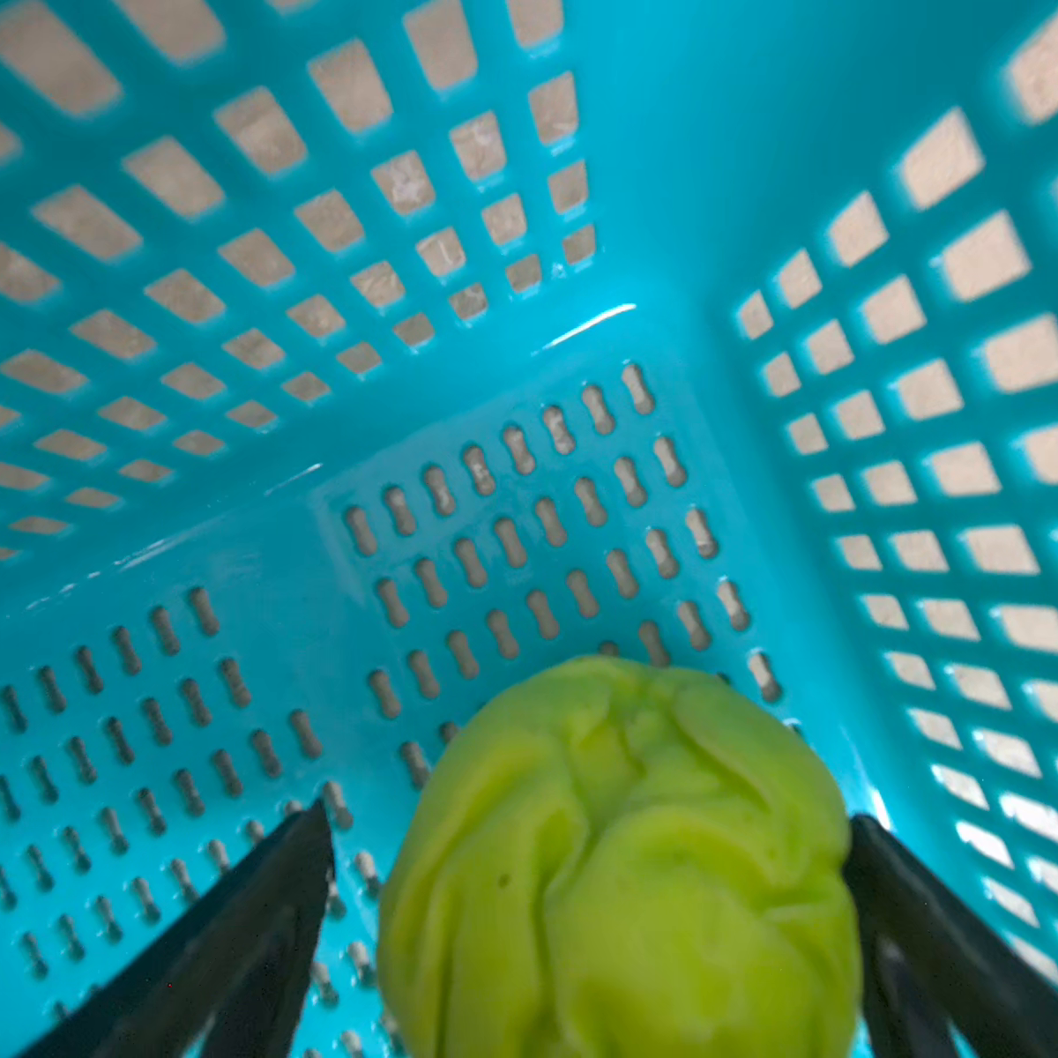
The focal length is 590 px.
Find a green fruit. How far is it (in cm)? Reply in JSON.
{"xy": [619, 901], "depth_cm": 6.8}
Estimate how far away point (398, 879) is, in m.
0.081
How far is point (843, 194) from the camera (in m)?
0.072
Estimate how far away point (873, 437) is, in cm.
8.5
